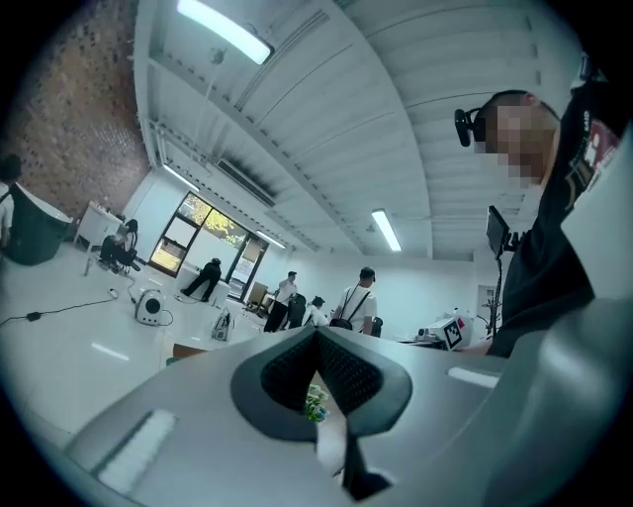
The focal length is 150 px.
Of the surface at (x=316, y=136) and the surface at (x=308, y=114), the one farther from the camera is the surface at (x=316, y=136).
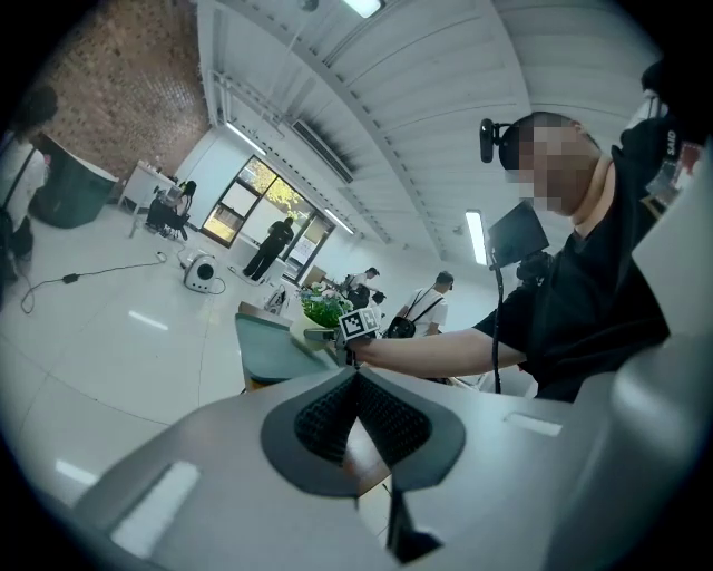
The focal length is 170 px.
Of the surface at (x=455, y=274) and the surface at (x=429, y=307), the one farther from the camera is the surface at (x=455, y=274).
